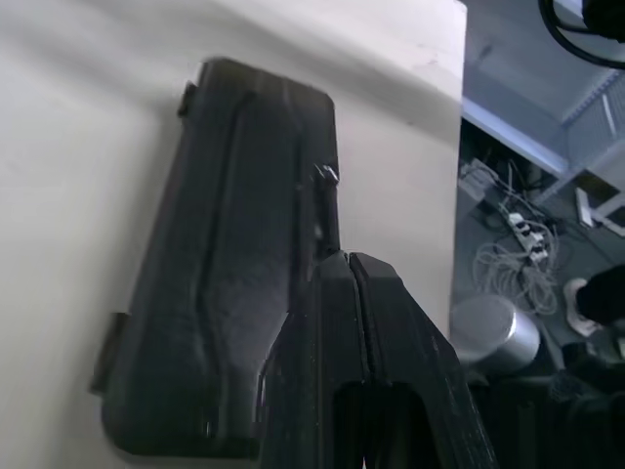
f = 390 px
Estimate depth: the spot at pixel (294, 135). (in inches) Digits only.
8.8
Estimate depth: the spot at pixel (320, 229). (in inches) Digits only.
7.5
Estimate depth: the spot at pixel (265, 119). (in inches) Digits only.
8.7
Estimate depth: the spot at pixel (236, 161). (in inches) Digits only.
7.7
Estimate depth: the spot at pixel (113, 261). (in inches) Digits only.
6.8
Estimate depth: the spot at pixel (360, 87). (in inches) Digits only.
13.0
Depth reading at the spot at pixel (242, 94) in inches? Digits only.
9.0
